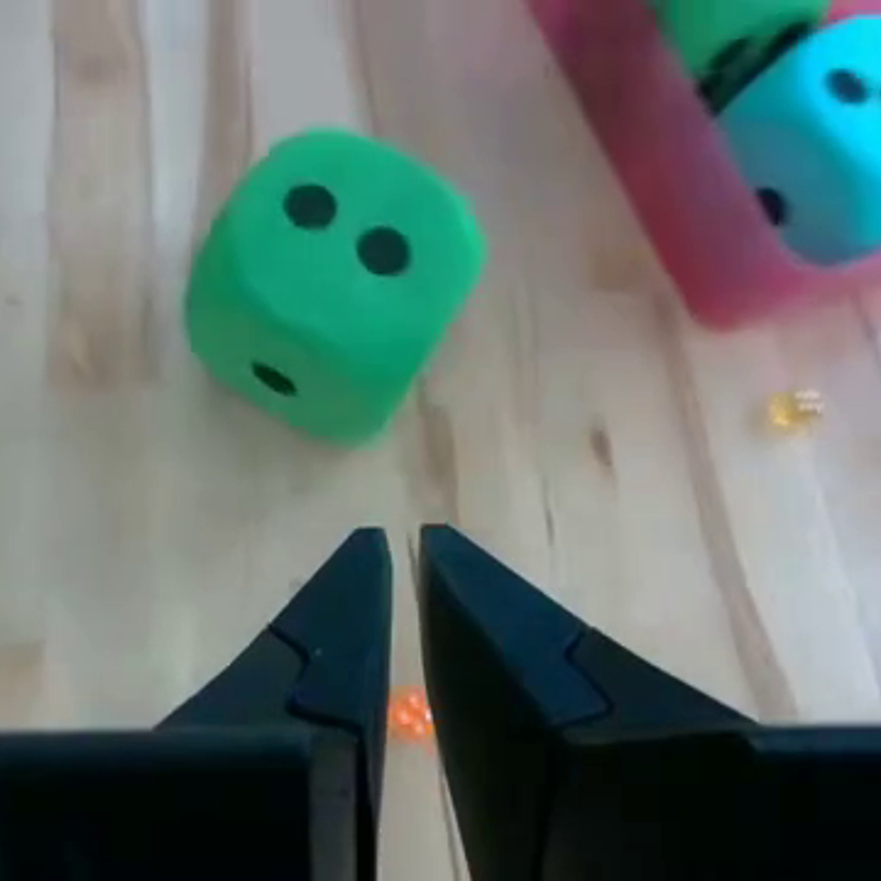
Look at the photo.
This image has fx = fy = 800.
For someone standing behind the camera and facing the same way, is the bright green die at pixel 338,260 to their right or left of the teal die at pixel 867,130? left
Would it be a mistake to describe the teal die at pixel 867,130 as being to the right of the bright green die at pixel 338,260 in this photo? no
